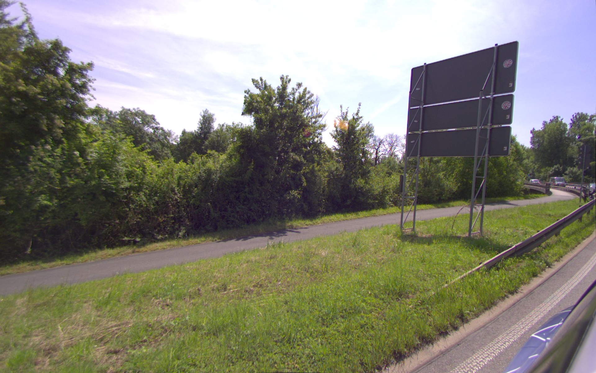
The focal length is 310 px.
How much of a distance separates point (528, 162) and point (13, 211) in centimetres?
3595

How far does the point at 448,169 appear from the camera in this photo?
79.5 ft

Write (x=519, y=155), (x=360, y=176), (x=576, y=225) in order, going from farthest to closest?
(x=519, y=155)
(x=360, y=176)
(x=576, y=225)

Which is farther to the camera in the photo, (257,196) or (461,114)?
(257,196)

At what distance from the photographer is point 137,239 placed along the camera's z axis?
455 inches

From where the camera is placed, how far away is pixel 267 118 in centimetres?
1445

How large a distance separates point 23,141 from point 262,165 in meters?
8.30

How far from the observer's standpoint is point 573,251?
6.71m

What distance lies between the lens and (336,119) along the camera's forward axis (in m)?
18.5

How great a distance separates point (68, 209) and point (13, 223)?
51.5 inches

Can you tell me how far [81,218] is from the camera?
951 cm

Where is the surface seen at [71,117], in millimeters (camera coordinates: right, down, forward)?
(-8678, -2443, 12014)

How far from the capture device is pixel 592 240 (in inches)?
322

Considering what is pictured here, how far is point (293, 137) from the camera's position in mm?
15452

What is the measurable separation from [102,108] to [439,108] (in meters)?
11.6

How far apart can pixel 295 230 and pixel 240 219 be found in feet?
7.45

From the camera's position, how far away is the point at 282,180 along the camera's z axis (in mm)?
13839

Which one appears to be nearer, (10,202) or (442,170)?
(10,202)

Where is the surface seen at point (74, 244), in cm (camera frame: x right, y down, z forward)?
(-690, 187, 968)

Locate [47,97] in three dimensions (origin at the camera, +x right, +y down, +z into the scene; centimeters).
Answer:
(-832, -278, 1040)

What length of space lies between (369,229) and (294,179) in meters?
5.17

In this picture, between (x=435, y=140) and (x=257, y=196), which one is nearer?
(x=435, y=140)

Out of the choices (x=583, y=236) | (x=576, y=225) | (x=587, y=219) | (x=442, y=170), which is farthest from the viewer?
(x=442, y=170)
